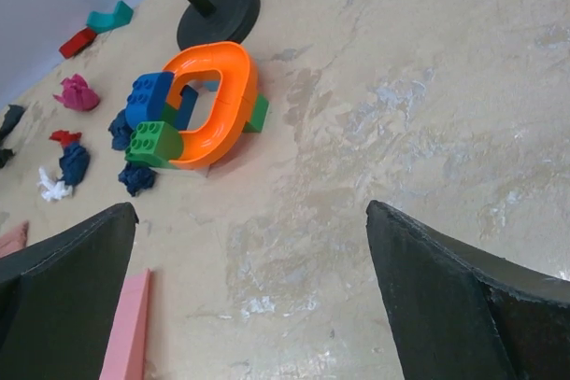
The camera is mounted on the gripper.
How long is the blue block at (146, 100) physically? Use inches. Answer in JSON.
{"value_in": 2.1}

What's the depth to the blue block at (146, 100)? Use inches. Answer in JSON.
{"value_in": 15.3}

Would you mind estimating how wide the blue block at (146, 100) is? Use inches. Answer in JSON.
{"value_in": 1.4}

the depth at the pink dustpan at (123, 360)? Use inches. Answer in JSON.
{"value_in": 13.8}

